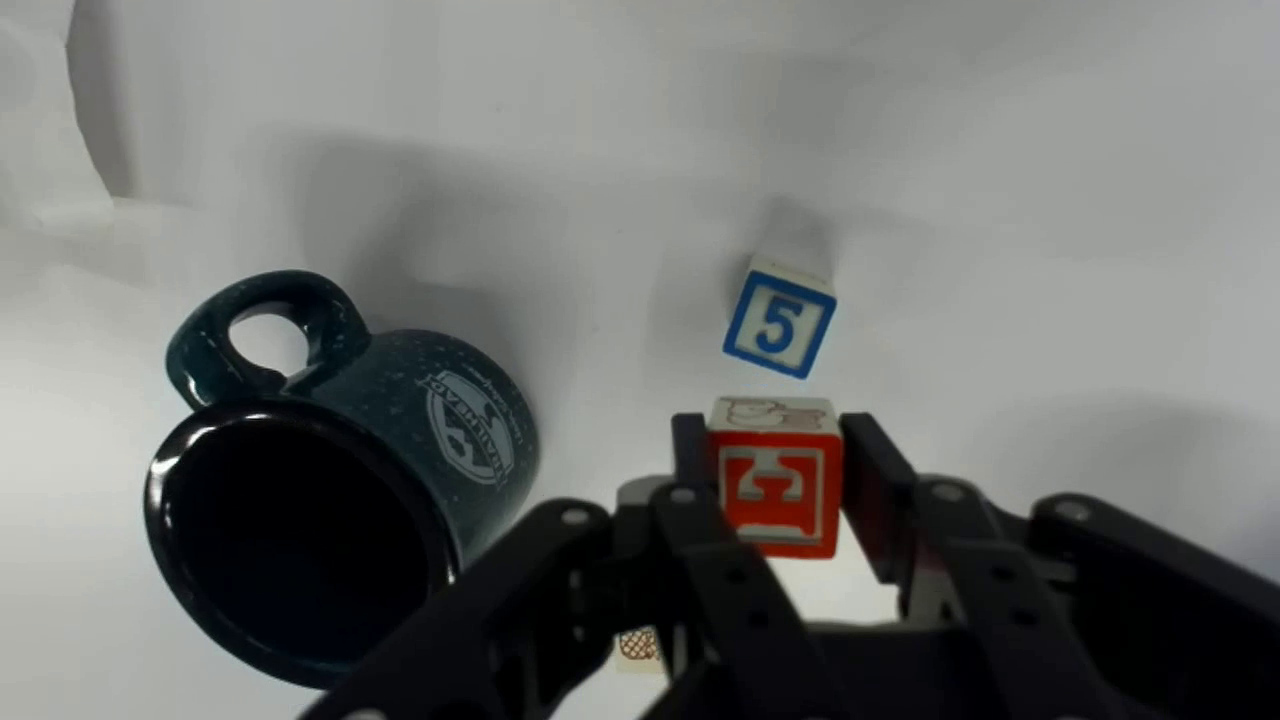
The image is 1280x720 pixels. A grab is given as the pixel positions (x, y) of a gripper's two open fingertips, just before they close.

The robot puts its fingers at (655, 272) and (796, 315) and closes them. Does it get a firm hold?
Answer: No

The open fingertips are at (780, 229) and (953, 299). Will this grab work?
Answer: No

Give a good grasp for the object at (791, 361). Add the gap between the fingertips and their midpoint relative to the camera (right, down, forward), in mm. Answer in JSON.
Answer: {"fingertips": [[709, 284], [851, 329]], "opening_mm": 52, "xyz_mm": [48, -20, 257]}

